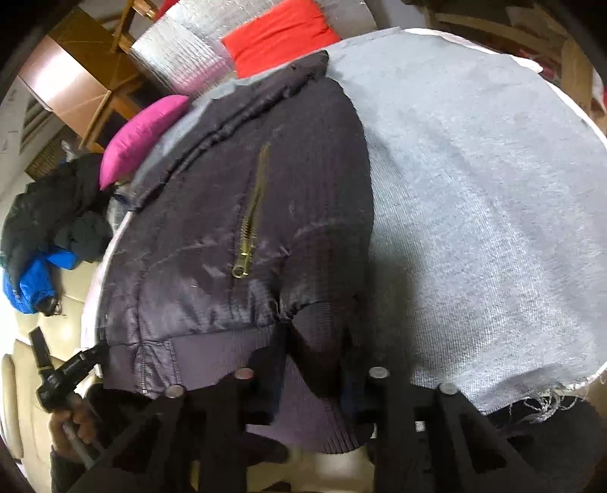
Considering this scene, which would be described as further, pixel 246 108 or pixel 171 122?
pixel 171 122

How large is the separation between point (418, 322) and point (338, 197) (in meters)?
0.081

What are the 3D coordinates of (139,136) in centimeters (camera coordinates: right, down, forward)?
(-50.7, -39.2, 48.2)

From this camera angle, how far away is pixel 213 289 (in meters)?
0.147

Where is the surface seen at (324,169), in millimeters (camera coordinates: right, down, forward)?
(11, -63, 143)

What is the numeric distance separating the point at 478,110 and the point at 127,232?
59.4 centimetres

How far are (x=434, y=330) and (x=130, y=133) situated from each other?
0.829 meters

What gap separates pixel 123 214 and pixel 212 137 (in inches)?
22.91

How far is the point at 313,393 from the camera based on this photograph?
10.0 cm

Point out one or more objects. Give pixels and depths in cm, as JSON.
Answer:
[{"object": "jacket", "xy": [227, 189], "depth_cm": 20.3}]

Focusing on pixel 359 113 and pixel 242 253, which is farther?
pixel 359 113

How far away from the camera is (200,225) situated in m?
0.194

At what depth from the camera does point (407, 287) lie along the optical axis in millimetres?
114

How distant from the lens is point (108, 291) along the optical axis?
0.315 meters

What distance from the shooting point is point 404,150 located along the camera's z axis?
14.4 cm

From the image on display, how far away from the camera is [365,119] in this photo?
0.597ft

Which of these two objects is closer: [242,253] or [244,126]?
[242,253]

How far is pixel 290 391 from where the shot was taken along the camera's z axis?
105 mm
